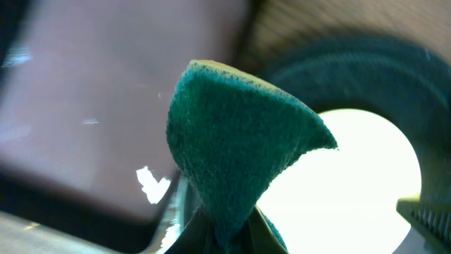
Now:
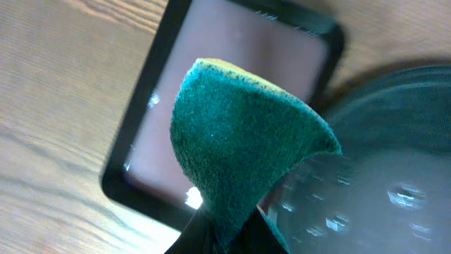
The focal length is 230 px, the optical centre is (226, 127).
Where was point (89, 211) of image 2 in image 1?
out of view
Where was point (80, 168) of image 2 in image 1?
out of view
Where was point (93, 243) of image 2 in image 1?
out of view
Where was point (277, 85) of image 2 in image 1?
[183, 43]
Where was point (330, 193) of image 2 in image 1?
hidden
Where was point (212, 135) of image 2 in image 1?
moved
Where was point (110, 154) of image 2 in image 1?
out of view
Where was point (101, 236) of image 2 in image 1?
out of view
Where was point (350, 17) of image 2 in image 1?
out of view
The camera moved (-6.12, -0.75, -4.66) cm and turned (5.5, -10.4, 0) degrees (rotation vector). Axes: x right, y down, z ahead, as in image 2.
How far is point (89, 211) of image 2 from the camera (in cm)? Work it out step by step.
In image 1: out of view, so can't triangulate
Depth by eye ≈ 30.0 cm
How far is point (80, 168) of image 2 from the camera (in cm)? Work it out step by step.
In image 1: out of view, so can't triangulate
Depth by eye ≈ 29.8 cm
